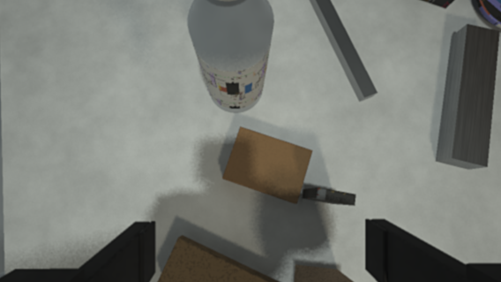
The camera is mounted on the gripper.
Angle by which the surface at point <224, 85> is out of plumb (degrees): 0
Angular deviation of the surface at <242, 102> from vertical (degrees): 0
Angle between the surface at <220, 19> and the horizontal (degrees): 65
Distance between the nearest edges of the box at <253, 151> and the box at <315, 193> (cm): 0.5
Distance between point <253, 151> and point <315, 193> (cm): 7.0
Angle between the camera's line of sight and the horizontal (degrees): 79
